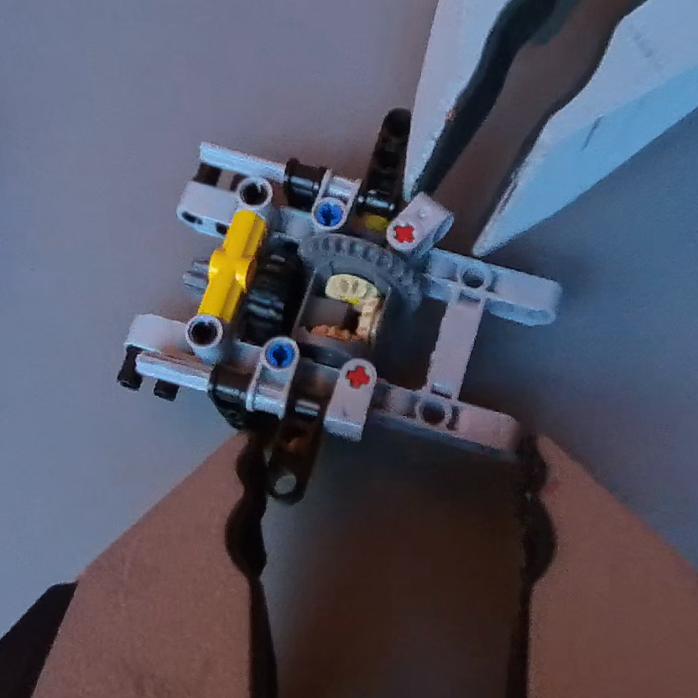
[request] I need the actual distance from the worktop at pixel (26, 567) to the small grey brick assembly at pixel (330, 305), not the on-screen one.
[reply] 0.087 m.
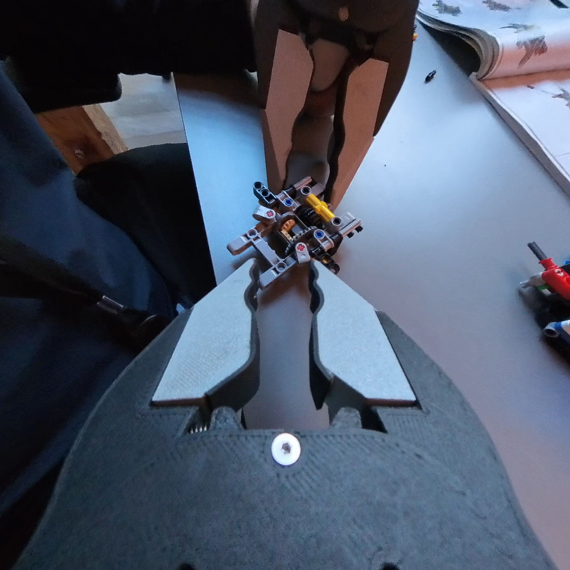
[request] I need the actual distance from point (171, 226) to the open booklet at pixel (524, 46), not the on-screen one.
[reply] 0.436 m.
